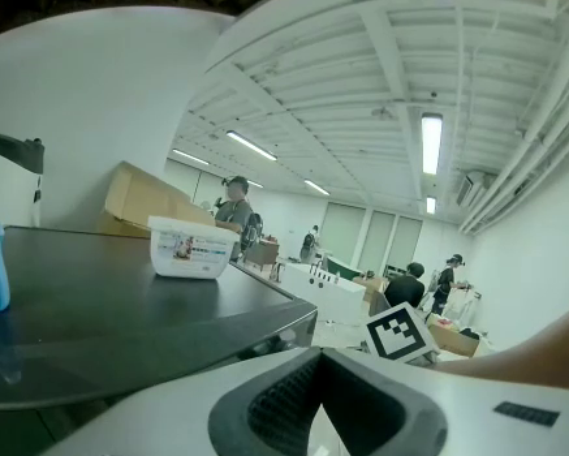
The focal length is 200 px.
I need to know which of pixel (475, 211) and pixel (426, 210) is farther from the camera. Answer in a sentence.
Pixel (426, 210) is the more distant one.

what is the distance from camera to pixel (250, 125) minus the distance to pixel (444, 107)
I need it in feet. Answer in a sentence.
Pixel (250, 125) sits 7.7 feet further back.

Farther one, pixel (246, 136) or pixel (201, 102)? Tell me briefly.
Looks like pixel (246, 136).

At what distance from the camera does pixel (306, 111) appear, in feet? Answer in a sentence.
The camera is 8.8 feet from pixel (306, 111).

